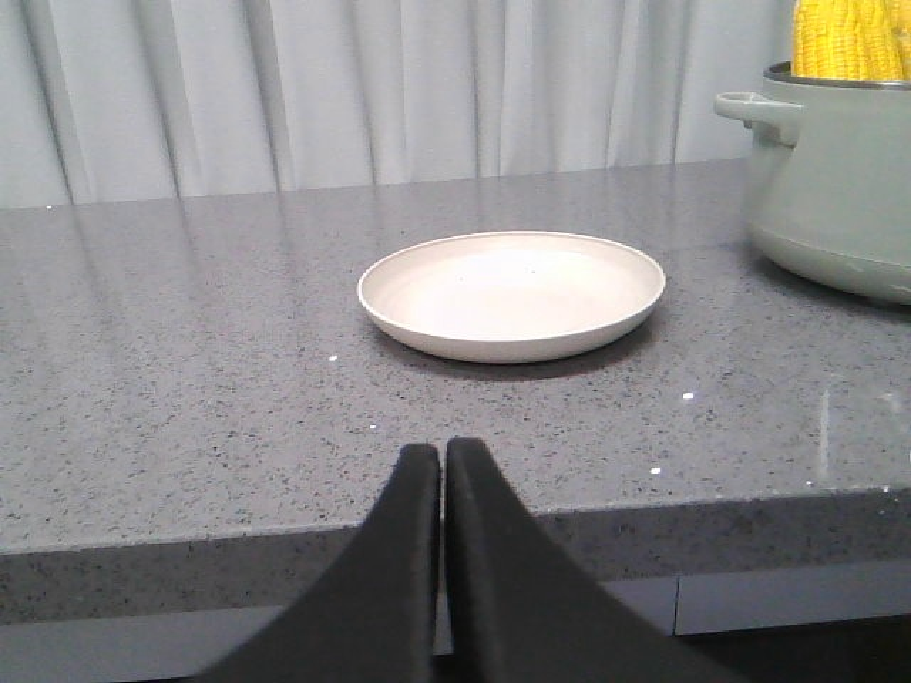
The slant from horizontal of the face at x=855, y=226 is 87 deg.
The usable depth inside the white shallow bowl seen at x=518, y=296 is 2.2 cm.
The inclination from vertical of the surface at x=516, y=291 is 88 deg.
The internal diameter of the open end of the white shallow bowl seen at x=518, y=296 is 18.9 cm.
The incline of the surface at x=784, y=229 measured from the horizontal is 89 deg.
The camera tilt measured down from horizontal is 26 deg.
